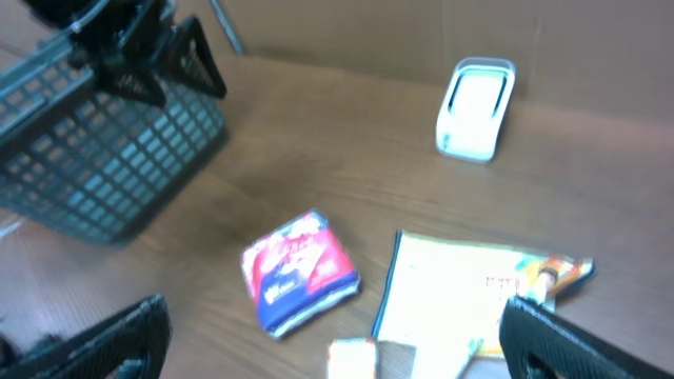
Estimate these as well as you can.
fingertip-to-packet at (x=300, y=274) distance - 34.3 cm
